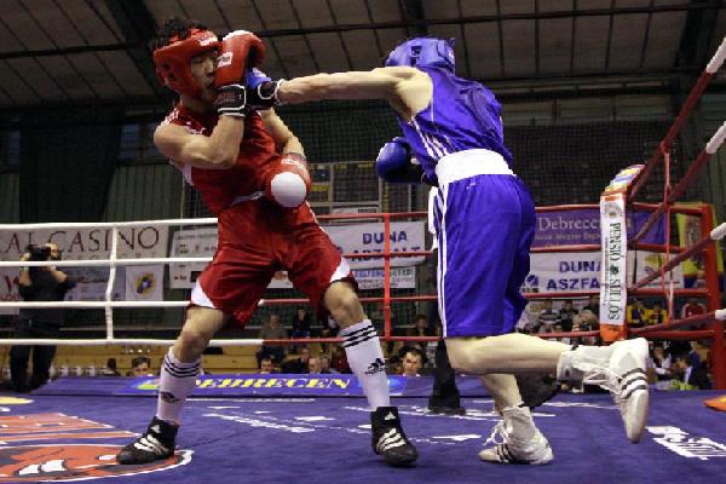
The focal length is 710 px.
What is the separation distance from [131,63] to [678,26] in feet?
24.6

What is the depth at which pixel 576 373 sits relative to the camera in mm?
1591

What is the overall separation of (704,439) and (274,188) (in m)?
1.58

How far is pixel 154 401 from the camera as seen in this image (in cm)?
419

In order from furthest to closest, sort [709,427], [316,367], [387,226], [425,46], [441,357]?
1. [316,367]
2. [387,226]
3. [441,357]
4. [709,427]
5. [425,46]

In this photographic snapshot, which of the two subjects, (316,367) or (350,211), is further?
(350,211)

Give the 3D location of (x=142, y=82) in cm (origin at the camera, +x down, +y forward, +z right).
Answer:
(-240, 1068, -334)

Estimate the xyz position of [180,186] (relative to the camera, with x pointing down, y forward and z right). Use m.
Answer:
(-0.84, 10.80, -2.78)

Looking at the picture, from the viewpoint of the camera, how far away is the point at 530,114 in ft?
33.4

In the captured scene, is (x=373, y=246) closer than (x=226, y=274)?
No

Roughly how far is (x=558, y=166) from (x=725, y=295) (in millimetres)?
2766

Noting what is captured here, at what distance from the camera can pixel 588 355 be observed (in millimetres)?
1607

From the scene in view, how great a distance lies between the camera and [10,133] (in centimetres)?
1169

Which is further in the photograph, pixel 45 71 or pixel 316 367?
pixel 45 71

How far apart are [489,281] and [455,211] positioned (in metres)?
0.21

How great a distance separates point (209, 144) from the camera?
6.59 feet

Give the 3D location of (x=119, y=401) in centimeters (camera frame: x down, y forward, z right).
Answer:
(93, 415, -143)

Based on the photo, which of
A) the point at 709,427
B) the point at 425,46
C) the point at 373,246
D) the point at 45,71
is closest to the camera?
the point at 425,46

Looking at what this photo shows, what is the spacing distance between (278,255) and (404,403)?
6.24 ft

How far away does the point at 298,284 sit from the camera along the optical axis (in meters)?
2.24

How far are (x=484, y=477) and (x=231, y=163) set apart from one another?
1.10 metres

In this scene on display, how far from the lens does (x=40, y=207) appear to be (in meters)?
10.9

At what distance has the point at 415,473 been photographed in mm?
1809
